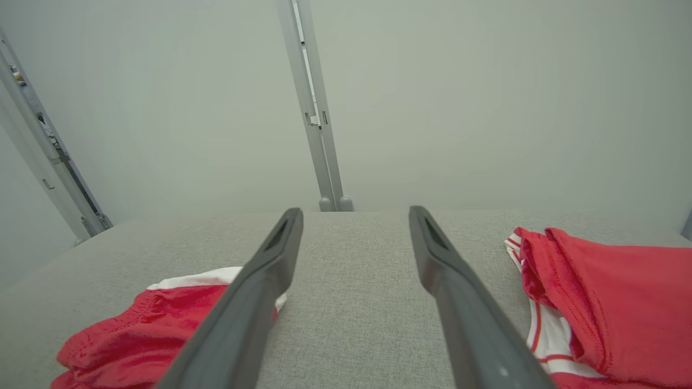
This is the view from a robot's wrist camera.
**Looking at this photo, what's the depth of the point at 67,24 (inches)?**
Roughly 30.8 in from the viewpoint.

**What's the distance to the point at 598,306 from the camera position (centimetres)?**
It's about 19.6 cm away.

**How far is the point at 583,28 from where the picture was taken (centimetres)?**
52.3 cm.

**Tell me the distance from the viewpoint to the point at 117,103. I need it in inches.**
Close to 34.3 in.

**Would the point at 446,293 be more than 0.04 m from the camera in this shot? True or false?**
true

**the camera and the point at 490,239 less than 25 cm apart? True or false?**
false

